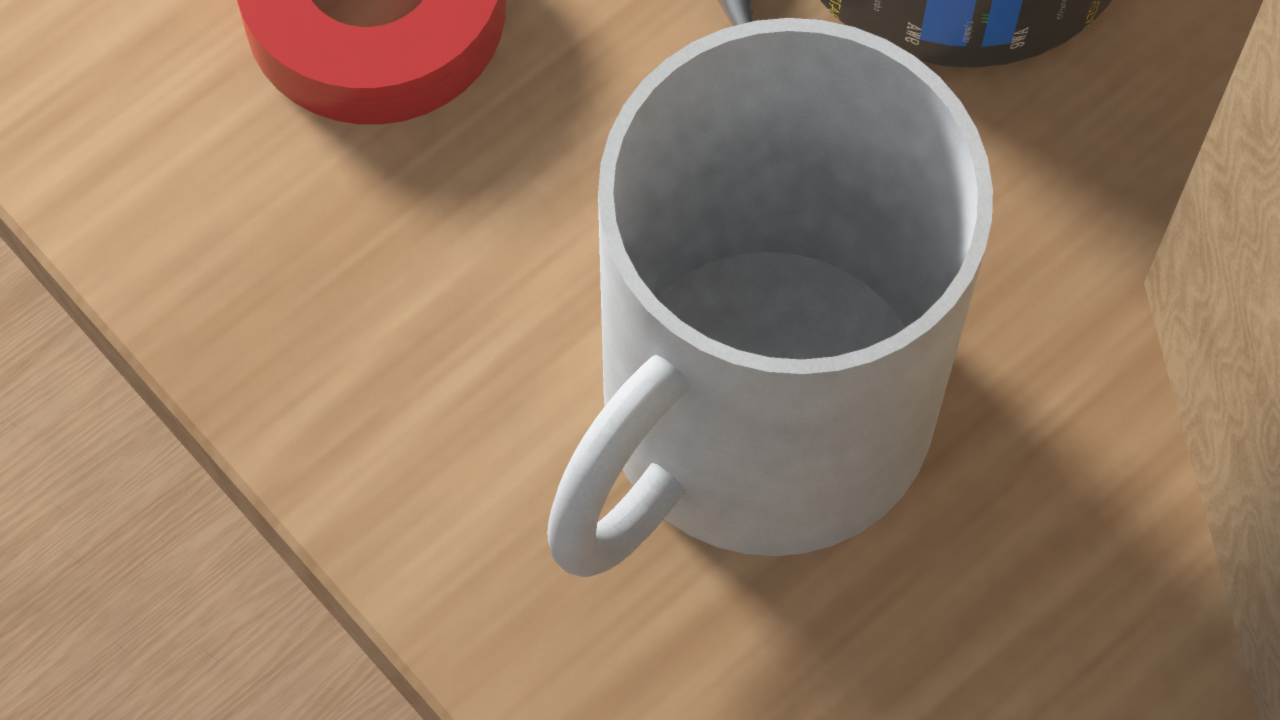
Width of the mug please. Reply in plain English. A grasp on the mug requires a jaw opening of about 7.3 cm.
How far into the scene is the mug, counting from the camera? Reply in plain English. The mug is at a depth of 65.2 cm.
